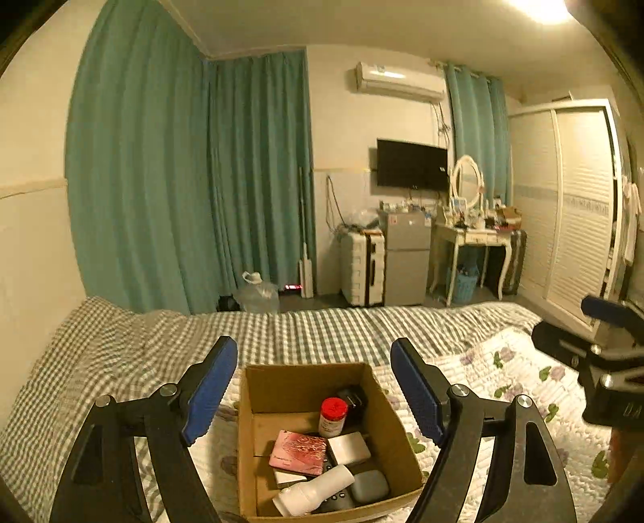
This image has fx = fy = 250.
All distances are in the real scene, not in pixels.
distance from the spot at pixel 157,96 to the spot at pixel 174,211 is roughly 0.76 m
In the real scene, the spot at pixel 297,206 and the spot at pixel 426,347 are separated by 1.88 m, point to point.
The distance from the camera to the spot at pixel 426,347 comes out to 0.48 m.
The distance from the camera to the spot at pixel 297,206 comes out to 2.15 m.
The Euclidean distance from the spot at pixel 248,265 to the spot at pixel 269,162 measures 0.96 m.
